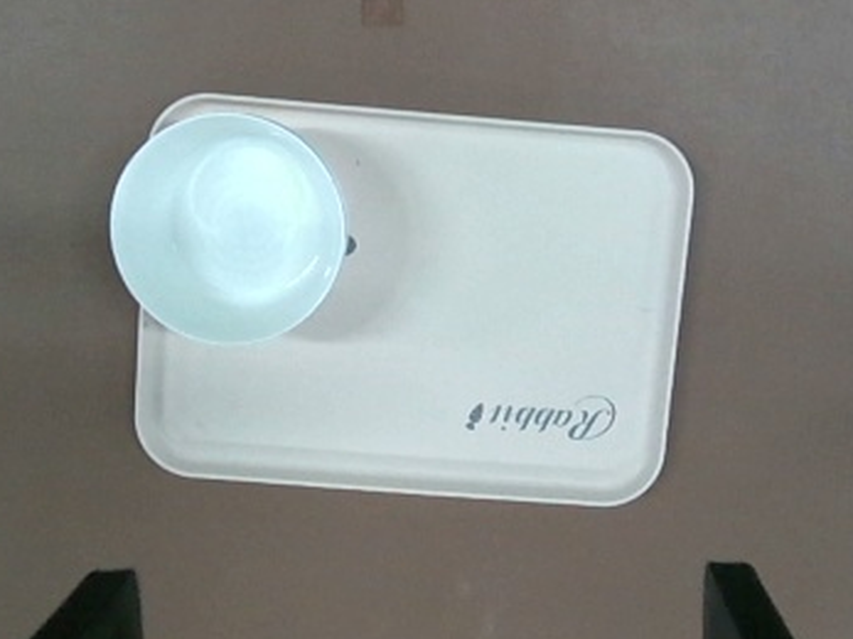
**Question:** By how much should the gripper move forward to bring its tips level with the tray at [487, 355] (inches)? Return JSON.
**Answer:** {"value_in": 15.4}

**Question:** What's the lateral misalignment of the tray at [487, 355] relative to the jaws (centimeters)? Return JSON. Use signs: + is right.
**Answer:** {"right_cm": 1.0}

